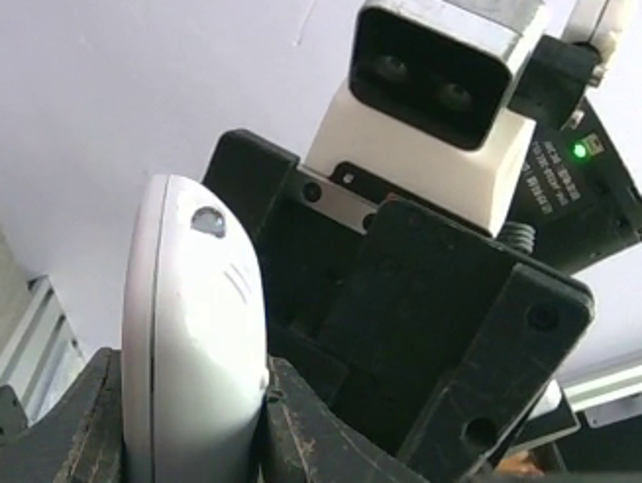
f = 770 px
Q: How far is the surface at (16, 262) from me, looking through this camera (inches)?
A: 28.1
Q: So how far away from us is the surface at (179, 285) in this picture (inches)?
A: 3.9
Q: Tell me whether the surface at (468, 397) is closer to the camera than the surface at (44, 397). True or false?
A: True
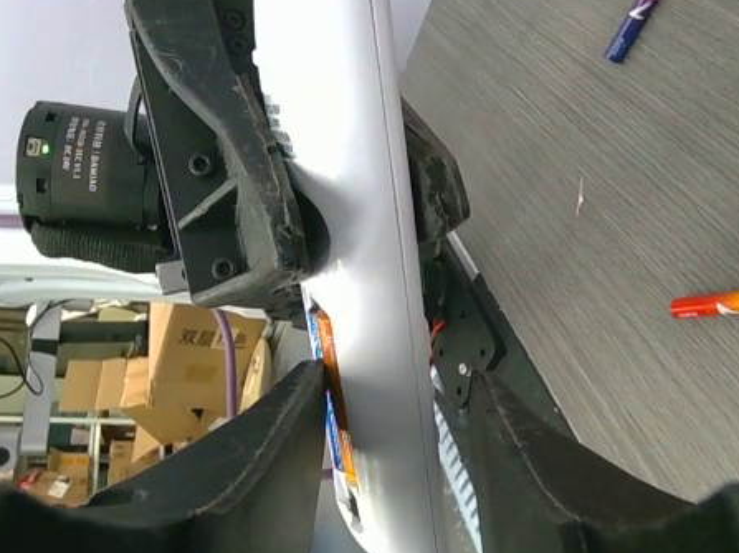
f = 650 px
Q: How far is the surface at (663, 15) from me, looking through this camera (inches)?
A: 13.5
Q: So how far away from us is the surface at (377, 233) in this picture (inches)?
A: 4.7
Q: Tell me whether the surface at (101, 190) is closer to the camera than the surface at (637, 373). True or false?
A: True
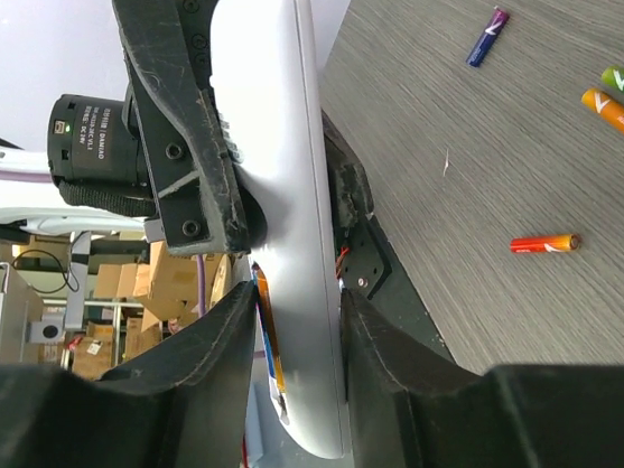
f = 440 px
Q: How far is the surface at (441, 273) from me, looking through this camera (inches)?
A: 14.5
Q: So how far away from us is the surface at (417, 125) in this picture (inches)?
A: 16.5
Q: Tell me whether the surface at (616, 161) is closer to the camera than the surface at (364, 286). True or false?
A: True
